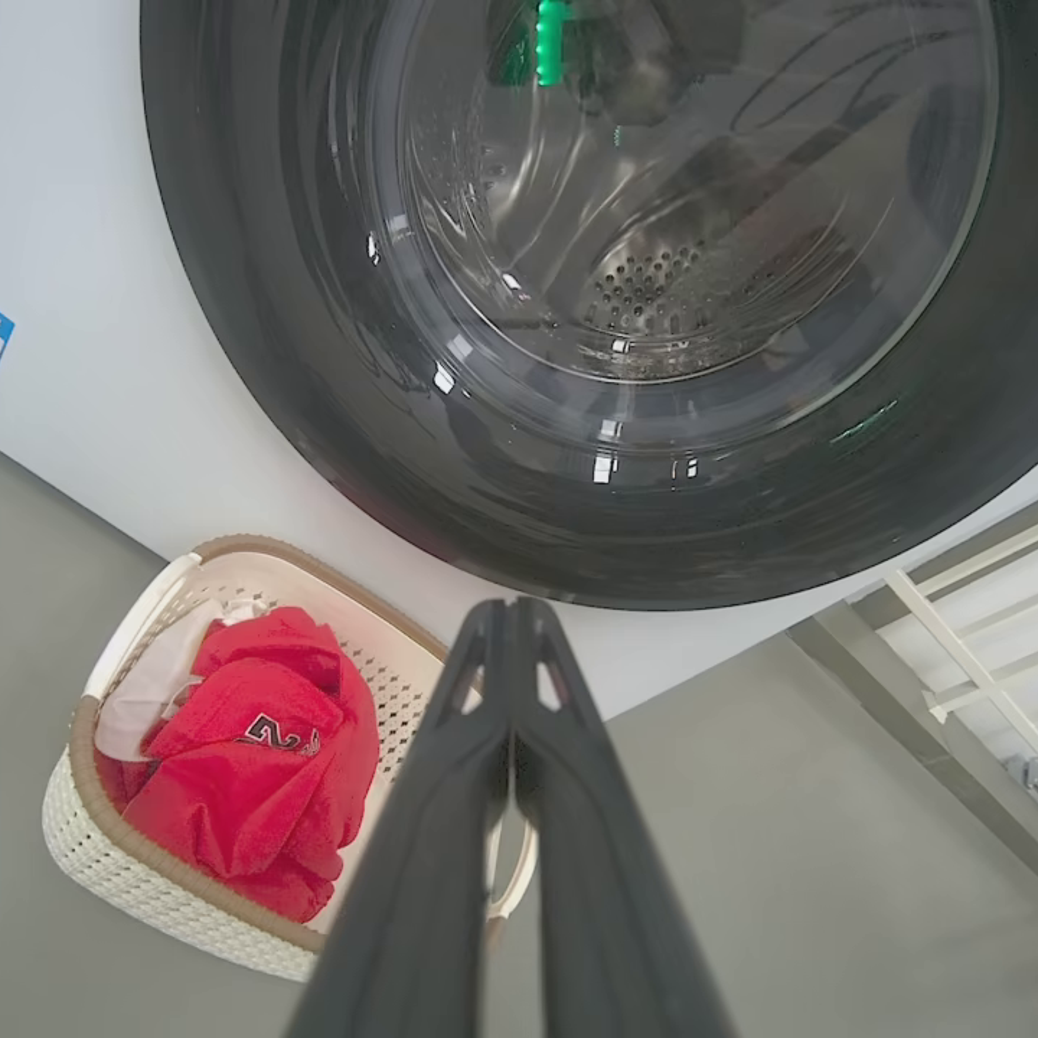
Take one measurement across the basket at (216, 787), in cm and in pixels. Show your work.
Real span ~ 23.3 cm
Edges: (157, 929), (313, 560)
Apparent span = sqrt((313 - 157)**2 + (929 - 560)**2) = 401 px
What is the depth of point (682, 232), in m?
0.386
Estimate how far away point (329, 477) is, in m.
0.438
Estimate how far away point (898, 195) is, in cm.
33.6
